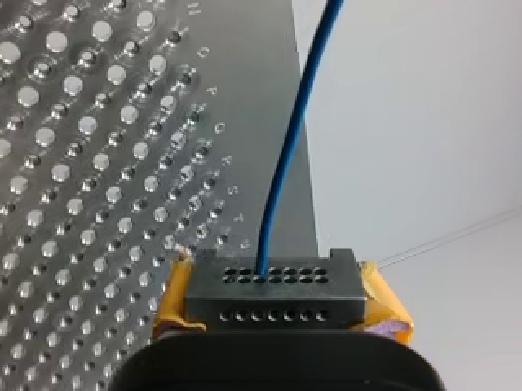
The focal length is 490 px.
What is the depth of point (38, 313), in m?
0.280
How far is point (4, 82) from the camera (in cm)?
21.5
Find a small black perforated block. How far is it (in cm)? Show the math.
Position in the image: (309, 294)
Edges: (188, 289), (362, 289)
Span in pixels = 362 − 188 = 174 px
Actual span ≈ 4.0 cm
Depth = focal length × actual span / span in pixels = 490 × 4.0 / 174 = 11.3 cm
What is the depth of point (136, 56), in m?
0.229
